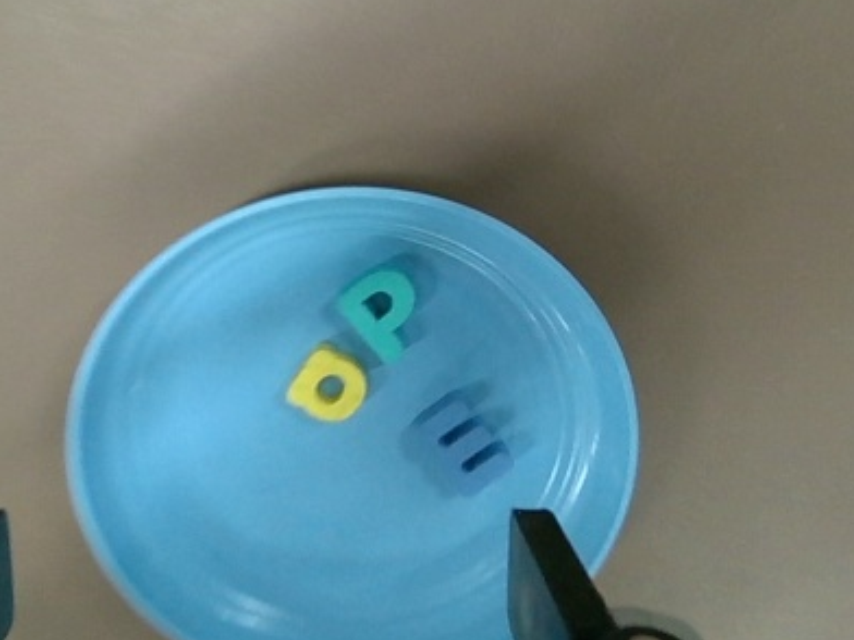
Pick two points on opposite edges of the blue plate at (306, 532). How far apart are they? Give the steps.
Actual size ≈ 19.5 cm
Edges: (151, 622), (547, 254)
Size in the image = √((547 − 151)² + (622 − 254)²) = 541 px
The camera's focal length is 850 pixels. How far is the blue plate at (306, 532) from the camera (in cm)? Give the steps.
Depth = focal length × actual size / size in the image = 850 × 19.5 / 541 = 30.6 cm
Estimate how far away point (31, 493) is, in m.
0.327
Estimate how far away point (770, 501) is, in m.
0.325
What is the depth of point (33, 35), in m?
0.283
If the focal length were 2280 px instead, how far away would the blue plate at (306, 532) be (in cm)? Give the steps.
Depth = focal length × actual size / size in the image = 2280 × 19.5 / 541 = 82.2 cm
